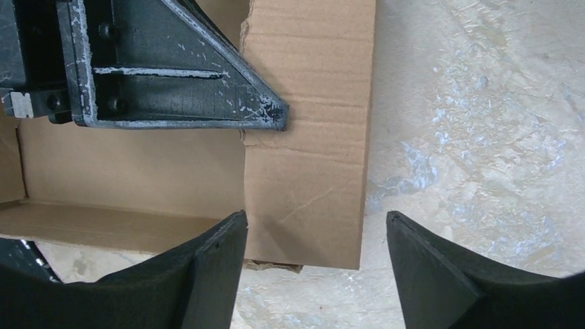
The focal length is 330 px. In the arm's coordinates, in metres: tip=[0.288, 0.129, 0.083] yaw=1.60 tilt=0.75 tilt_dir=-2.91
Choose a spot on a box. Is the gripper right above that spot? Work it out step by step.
Box: pixel (128, 190)
Where the gripper would land: (321, 203)
Gap right in the picture ≈ -0.160 m
Gap up in the picture ≈ -0.011 m (measured in the arm's xy plane; from this camera angle, the point appears above the landing spot)
Picture right, in the arm's axes = (cos(yaw), sin(yaw)) = (cos(1.60), sin(1.60)) = (-0.029, 1.000)
Picture up, in the arm's axes = (-sin(yaw), cos(yaw)) = (-1.000, -0.029)
Move = gap right · picture right + gap up · picture up = -0.160 · (-0.029, 1.000) + (-0.011) · (-1.000, -0.029) = (0.016, -0.160) m
New position = tip + move = (0.288, 0.129) + (0.016, -0.160) = (0.304, -0.031) m
Distance to move = √(0.016² + (-0.160)²) = 0.161 m
Lined up (within 0.02 m)? 0.161 ≥ 0.02, so no
